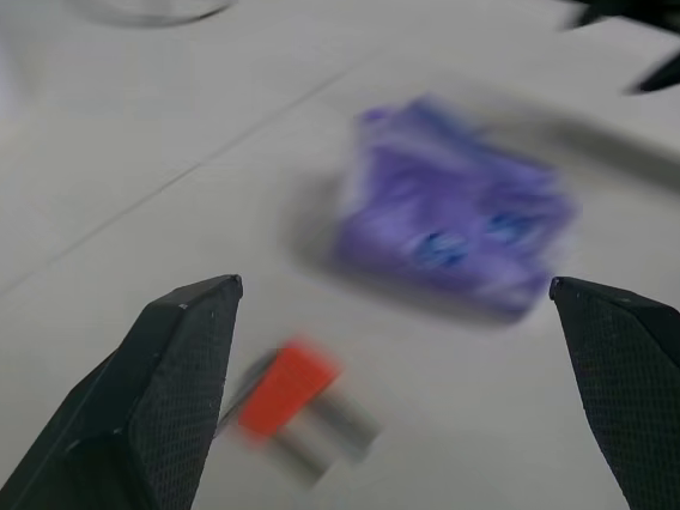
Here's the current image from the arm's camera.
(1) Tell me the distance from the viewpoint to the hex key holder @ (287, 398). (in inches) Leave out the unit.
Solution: 8.3
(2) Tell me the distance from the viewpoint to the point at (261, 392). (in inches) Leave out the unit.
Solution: 8.3
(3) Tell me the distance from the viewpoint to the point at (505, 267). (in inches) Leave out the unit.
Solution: 9.6
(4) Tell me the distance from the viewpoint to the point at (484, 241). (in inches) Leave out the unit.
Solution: 9.9
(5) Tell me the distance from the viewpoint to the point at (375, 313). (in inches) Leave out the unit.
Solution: 9.9
